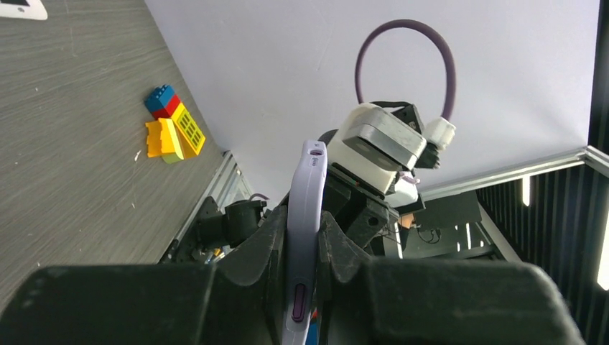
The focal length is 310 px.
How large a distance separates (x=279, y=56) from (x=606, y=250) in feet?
10.507

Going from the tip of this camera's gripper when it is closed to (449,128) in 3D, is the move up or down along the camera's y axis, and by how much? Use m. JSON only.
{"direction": "up", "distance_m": 0.048}

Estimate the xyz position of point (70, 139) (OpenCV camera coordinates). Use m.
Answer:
(-0.309, -0.044, 0.404)

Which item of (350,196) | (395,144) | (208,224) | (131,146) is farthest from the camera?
(208,224)

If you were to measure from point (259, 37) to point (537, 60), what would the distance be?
0.654 meters

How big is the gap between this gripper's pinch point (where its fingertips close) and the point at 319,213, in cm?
3.6

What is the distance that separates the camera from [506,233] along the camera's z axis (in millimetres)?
4263

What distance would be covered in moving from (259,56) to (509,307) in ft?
2.536

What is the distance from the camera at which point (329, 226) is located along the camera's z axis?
11.1 cm

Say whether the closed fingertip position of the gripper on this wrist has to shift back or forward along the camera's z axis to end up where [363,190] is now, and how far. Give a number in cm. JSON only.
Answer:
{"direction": "forward", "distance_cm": 8.0}

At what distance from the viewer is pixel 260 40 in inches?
28.27

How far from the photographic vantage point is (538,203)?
3.301 meters

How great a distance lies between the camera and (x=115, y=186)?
0.457 m

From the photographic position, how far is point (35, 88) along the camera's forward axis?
1.237 feet

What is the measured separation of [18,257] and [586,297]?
13.435 ft

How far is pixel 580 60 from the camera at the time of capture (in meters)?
0.716

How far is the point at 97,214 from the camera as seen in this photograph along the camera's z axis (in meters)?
0.415

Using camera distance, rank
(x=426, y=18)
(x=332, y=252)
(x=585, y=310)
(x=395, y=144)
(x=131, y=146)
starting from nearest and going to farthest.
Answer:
(x=332, y=252) < (x=395, y=144) < (x=131, y=146) < (x=426, y=18) < (x=585, y=310)

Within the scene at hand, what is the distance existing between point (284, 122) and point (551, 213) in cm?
345.7

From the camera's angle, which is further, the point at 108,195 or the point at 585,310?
the point at 585,310

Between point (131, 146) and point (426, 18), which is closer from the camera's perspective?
point (131, 146)

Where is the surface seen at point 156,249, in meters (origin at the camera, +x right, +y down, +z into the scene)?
(-0.242, 0.123, 0.502)

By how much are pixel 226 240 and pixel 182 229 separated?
8.4cm

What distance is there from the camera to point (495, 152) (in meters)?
0.835

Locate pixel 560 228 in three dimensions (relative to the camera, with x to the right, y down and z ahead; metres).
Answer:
(2.510, 0.538, 3.005)

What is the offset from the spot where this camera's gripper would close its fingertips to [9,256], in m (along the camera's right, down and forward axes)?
(-0.292, 0.065, 0.158)

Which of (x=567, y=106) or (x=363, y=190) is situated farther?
(x=567, y=106)
